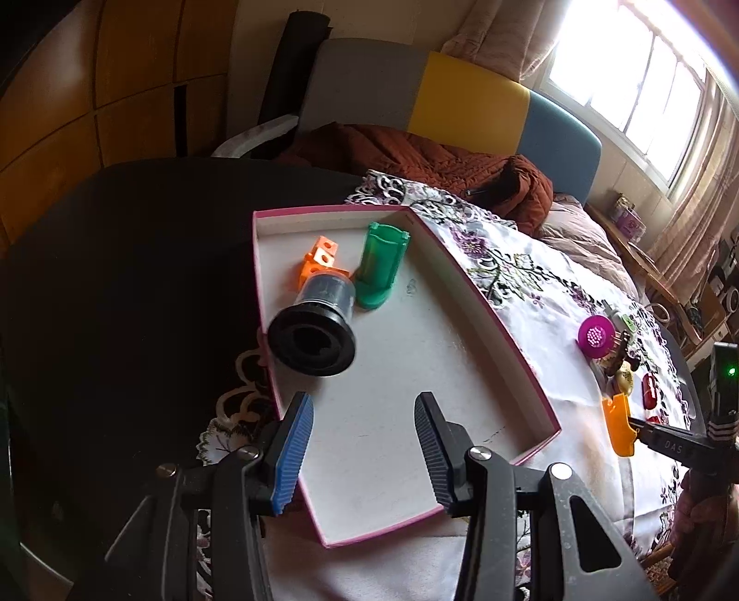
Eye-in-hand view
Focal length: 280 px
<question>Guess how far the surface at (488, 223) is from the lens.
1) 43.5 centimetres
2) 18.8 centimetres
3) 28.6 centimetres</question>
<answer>1</answer>
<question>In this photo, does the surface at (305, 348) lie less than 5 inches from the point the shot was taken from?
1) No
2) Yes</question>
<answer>1</answer>
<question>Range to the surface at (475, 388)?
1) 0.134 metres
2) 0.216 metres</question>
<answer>2</answer>
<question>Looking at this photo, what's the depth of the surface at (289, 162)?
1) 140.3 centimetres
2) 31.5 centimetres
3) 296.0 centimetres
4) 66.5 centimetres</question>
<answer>4</answer>
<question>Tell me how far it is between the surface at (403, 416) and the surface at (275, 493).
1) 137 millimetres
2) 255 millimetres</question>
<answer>1</answer>
